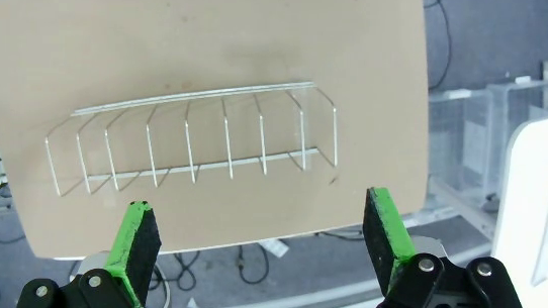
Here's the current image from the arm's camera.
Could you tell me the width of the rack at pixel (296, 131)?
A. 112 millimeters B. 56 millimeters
A.
